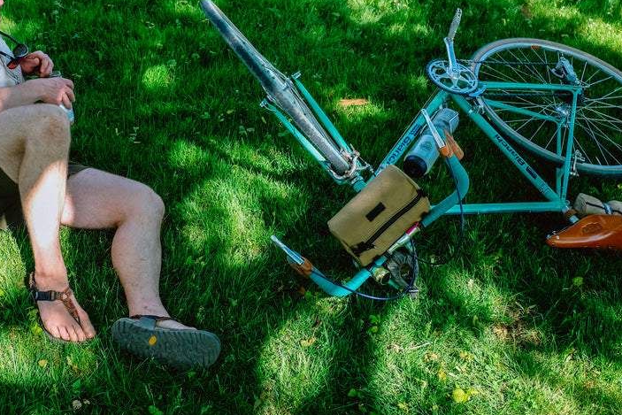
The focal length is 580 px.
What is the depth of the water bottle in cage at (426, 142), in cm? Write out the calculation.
Opposite edges: (453, 110), (409, 175)
Physical span ≈ 38.3 cm
Span in the image = √((453 − 409)² + (175 − 110)²) = 78 px
Depth = focal length × physical span ÷ span in the image = 580 × 38.3 ÷ 78 = 284.8 cm
